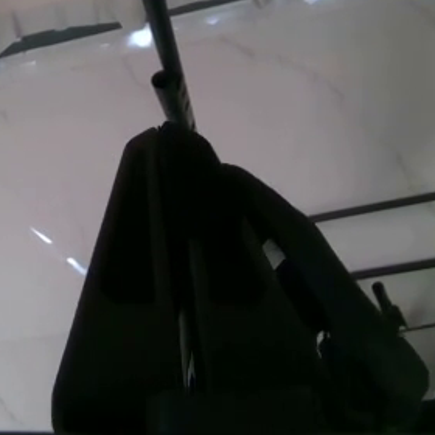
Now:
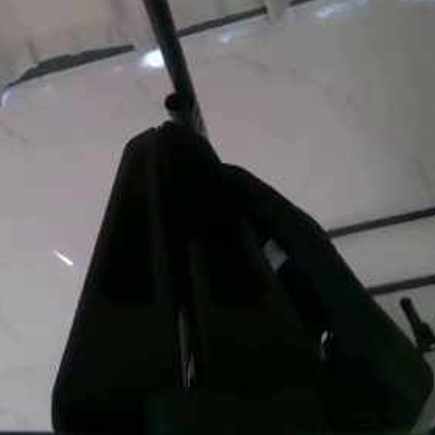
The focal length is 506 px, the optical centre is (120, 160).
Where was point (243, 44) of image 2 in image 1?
[230, 27]
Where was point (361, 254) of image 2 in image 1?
[340, 241]
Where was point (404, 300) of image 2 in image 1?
[376, 285]
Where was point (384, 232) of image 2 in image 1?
[361, 219]
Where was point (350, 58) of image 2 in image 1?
[336, 45]
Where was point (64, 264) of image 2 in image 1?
[42, 242]
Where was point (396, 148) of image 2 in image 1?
[377, 137]
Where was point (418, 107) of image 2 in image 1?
[401, 98]
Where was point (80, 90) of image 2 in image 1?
[64, 67]
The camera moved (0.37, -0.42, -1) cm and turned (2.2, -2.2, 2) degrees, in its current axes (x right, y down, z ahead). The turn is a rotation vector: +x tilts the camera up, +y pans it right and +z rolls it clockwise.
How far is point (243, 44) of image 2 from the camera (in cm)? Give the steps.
In image 1: (230, 27)
Lens distortion: small
With the camera's turn undone = (230, 27) rotated by (-2.2, 2.2, -2) degrees = (245, 42)
Disparity in x = 245 - 243 = 2 px, too small to triangulate
Estimated depth ≈ 149.0 cm
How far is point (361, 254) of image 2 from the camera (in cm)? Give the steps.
In image 1: (340, 241)
Lens distortion: small
With the camera's turn undone = (340, 241) rotated by (-2.2, 2.2, -2) degrees = (368, 254)
Disparity in x = 368 - 361 = 7 px, too small to triangulate
Estimated depth ≈ 111.0 cm
